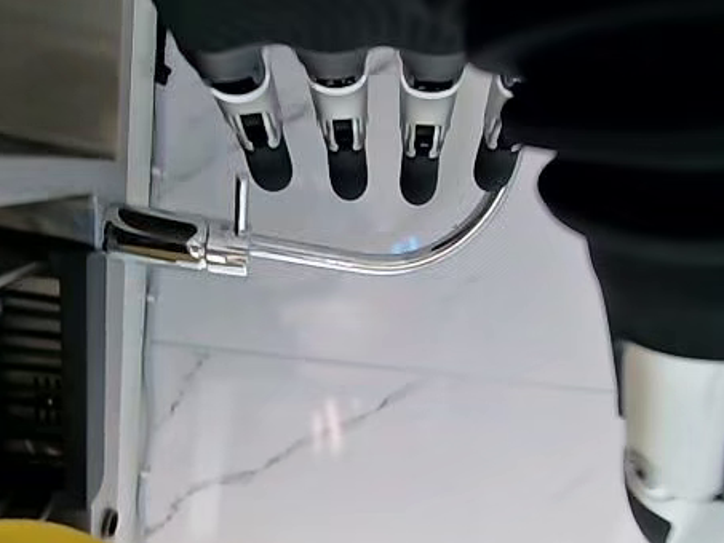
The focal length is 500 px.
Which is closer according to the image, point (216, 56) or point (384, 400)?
point (216, 56)

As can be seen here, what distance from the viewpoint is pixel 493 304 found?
553 millimetres

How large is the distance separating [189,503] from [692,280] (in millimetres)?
588

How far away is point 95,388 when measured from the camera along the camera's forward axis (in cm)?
35.6

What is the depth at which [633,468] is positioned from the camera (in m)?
0.124

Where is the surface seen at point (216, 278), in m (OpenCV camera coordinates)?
(-0.140, 0.009, 0.507)

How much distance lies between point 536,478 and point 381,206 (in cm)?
40.5

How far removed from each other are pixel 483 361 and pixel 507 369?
0.034 metres

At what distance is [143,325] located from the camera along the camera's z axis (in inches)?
19.90

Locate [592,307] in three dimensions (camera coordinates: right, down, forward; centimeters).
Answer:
(27.4, 4.2, 57.0)

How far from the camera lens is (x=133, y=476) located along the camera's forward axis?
1.744 ft

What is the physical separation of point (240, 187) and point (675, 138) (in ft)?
1.037

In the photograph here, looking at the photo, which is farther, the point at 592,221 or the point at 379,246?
the point at 379,246

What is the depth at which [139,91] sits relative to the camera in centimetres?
42.5

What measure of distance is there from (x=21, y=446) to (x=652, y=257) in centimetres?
40.1

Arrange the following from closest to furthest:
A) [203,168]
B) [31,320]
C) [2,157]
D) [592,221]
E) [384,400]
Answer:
[592,221] < [2,157] < [31,320] < [203,168] < [384,400]

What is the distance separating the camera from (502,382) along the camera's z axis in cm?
57.5

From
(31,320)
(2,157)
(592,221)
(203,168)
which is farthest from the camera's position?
(203,168)

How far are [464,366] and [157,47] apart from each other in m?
0.420

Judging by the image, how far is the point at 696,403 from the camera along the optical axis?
9.9 centimetres

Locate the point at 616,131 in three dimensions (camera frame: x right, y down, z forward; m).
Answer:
(0.039, -0.021, 0.076)

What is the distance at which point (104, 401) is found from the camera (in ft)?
1.228

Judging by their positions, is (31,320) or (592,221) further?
(31,320)
